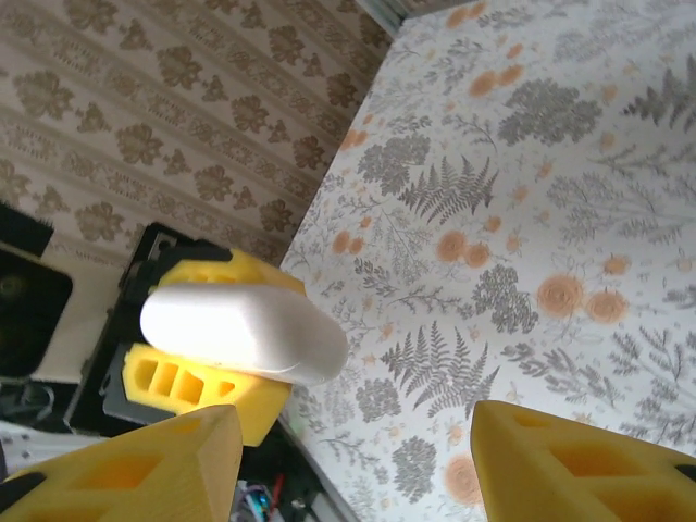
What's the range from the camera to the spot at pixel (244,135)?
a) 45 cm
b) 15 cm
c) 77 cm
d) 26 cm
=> c) 77 cm
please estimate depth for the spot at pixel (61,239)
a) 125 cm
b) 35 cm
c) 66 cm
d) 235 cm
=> c) 66 cm
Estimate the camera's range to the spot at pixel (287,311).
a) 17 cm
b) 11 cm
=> b) 11 cm
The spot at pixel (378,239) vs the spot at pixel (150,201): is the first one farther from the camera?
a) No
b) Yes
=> a) No
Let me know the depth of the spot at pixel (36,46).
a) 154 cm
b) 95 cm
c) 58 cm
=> c) 58 cm
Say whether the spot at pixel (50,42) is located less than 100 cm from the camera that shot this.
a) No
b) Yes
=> b) Yes
